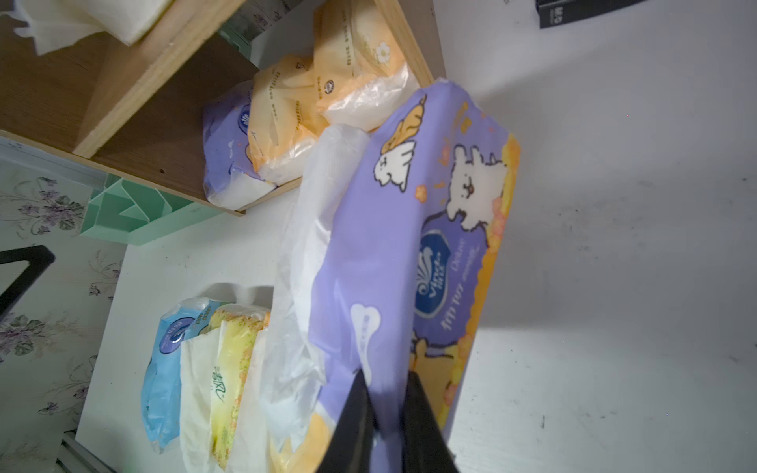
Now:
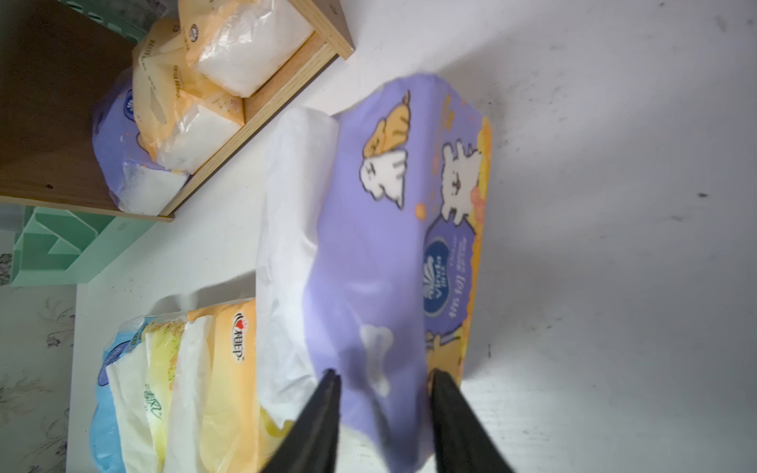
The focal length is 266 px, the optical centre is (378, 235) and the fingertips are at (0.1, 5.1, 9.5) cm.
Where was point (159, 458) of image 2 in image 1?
[212, 434]
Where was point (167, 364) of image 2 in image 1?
[240, 354]
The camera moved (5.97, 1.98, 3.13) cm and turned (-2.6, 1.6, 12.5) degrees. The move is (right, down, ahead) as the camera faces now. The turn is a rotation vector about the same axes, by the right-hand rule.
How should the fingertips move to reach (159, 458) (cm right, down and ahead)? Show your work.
Match in image 1: (212, 434)
Lens distortion: small
Without the rotation = (212, 434) rotated by (2.6, -1.6, -12.5) degrees = (253, 450)
Disparity in x = 253 - 159 = 94 px
Pixels from centre = 253 - 378 = -125 px
Depth = (focal length * move right - pixels from centre * move ahead) / disparity = (266 * 5.97 - (-125) * 3.13) / 94 = (1588.02 - (-391.25)) / 94 = 1979.27 / 94 = 21.1 cm
Right of the camera: about -17.5 cm
Down from the camera: about 16.5 cm
From the fingertips = (right, down, depth) - fingertips = (-17.5, 16.5, 21.1) - (0.1, 5.1, 9.5) = (-17.6, 11.4, 11.6) cm
Between the fingers? no
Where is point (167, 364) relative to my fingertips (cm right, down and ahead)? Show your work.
Match in image 1: (240, 354)
Lens distortion: small
Without the rotation = (240, 354) rotated by (2.6, -1.6, -12.5) degrees = (261, 369)
Disparity in x = 261 - 167 = 94 px
Pixels from centre = 261 - 378 = -117 px
Depth = (focal length * move right - pixels from centre * move ahead) / disparity = (266 * 5.97 - (-117) * 3.13) / 94 = (1588.02 - (-366.21)) / 94 = 1954.23 / 94 = 20.8 cm
Right of the camera: about -16.6 cm
Down from the camera: about 9.4 cm
From the fingertips = (right, down, depth) - fingertips = (-16.6, 9.4, 20.8) - (0.1, 5.1, 9.5) = (-16.7, 4.3, 11.3) cm
Between the fingers? no
